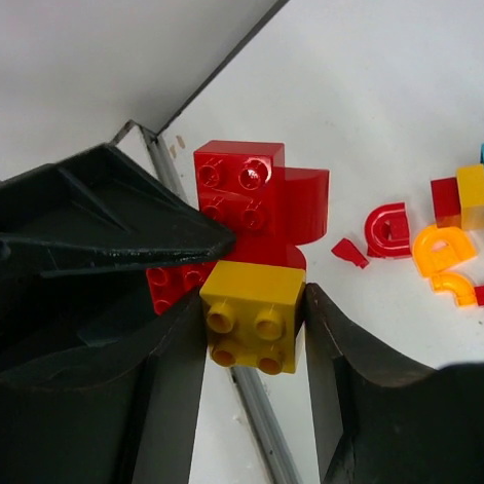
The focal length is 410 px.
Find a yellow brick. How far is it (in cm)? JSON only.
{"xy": [250, 299], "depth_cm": 12.4}
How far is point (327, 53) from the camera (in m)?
0.476
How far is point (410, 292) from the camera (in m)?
0.361
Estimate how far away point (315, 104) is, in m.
0.469
